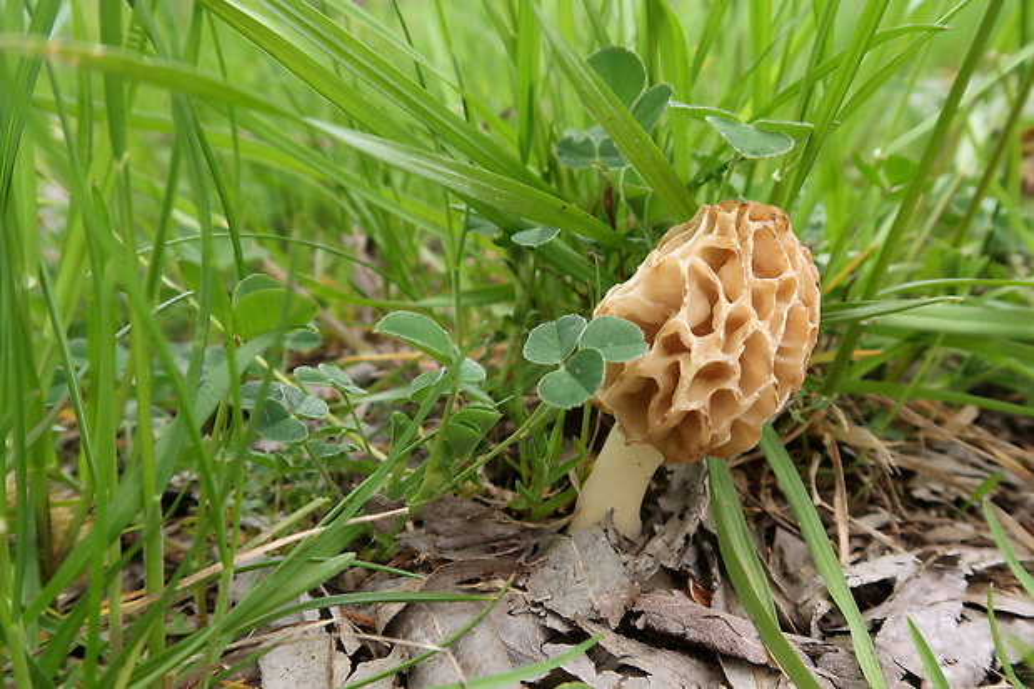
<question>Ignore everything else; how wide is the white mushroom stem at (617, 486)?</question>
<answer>roughly 0.5 inches</answer>
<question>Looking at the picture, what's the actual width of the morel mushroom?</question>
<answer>roughly 1.9 inches</answer>
